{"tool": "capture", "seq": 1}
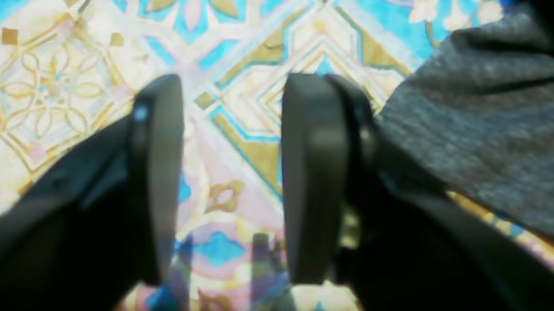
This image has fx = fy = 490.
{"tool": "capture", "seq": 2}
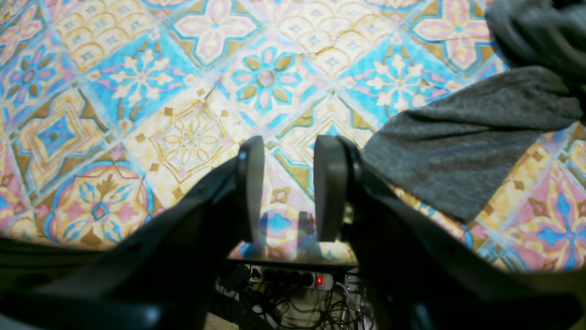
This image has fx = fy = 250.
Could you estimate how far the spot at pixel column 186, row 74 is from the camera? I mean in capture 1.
~23.2 centimeters
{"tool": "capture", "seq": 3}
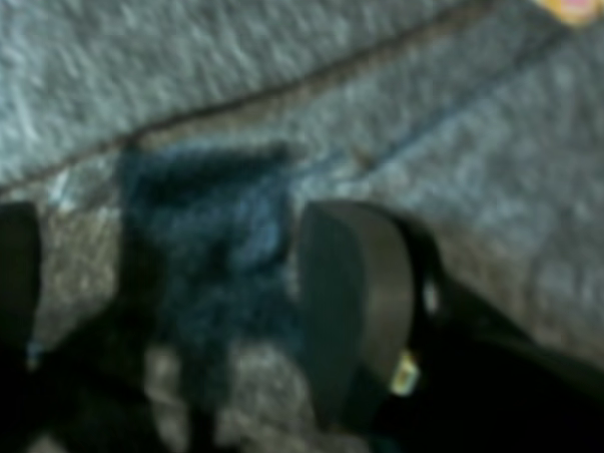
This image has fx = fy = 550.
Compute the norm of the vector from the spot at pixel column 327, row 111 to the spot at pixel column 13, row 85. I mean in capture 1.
~19.3 centimeters
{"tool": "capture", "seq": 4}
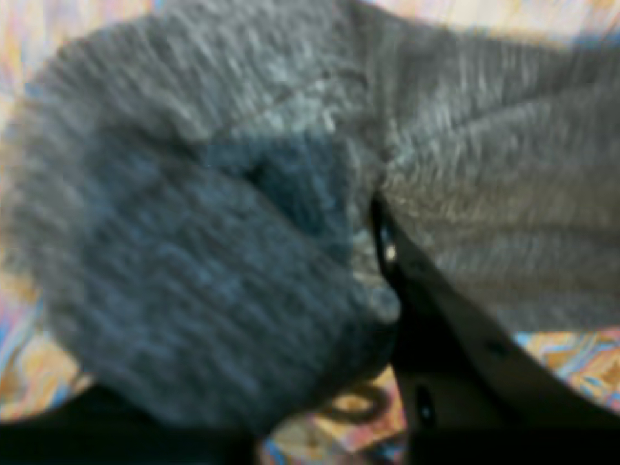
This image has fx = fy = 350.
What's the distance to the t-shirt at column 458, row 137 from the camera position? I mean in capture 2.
~21.7 centimeters
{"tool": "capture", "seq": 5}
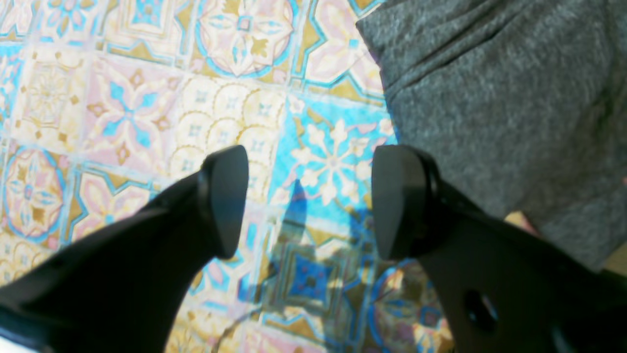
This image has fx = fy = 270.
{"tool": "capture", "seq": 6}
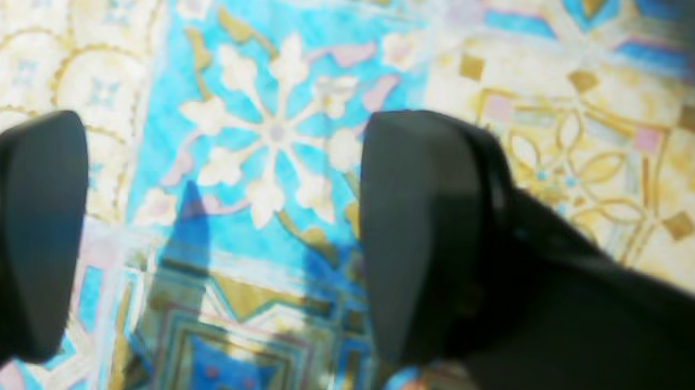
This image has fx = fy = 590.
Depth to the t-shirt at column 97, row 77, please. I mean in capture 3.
~11.2 centimeters
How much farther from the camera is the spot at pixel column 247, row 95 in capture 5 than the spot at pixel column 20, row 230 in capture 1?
15.2 centimeters
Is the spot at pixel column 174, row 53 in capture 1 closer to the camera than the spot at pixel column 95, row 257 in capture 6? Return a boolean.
False
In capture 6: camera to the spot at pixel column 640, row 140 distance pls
~20.7 centimeters
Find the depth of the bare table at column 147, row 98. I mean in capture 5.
~23.3 centimeters
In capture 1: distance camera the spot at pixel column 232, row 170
~21.9 centimeters
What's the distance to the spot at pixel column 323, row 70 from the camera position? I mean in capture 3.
~12.4 centimeters
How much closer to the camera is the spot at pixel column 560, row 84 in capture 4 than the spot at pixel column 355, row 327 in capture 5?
5.4 centimeters
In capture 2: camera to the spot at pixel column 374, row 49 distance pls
~25.2 centimeters
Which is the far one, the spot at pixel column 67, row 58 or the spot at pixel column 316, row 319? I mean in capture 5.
The spot at pixel column 67, row 58
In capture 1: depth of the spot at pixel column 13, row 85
~22.8 centimeters
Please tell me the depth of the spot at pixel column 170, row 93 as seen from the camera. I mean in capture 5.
~23.0 centimeters
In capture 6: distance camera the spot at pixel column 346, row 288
~20.3 centimeters
